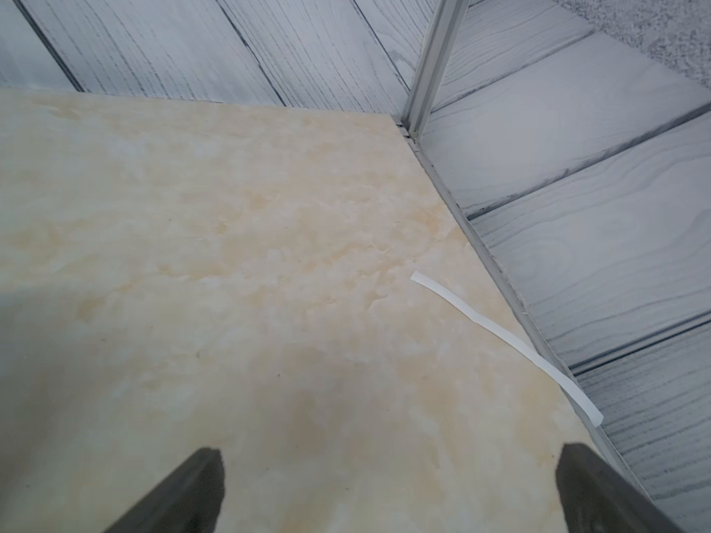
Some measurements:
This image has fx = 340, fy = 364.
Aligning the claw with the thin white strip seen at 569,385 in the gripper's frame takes 16.3 centimeters to the right and 15.0 centimeters down.
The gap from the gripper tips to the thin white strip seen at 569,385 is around 27.6 centimeters.
